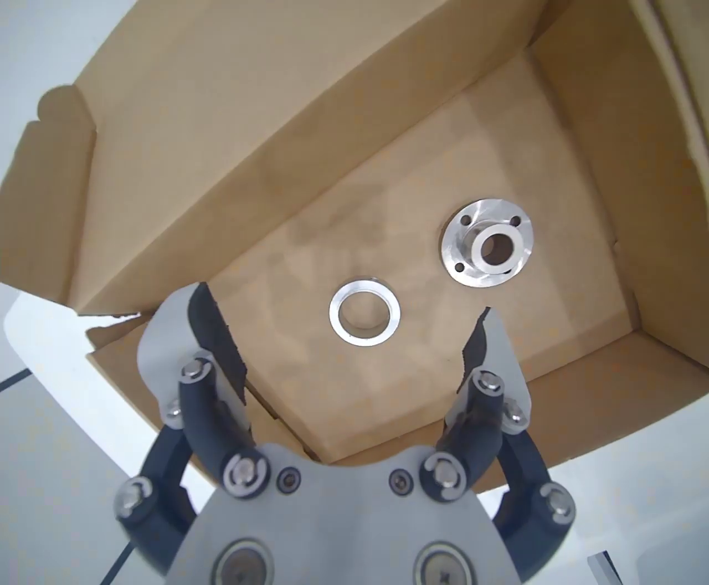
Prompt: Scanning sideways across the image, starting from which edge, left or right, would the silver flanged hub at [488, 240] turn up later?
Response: Left

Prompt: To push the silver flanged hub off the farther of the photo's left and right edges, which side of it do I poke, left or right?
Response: Right

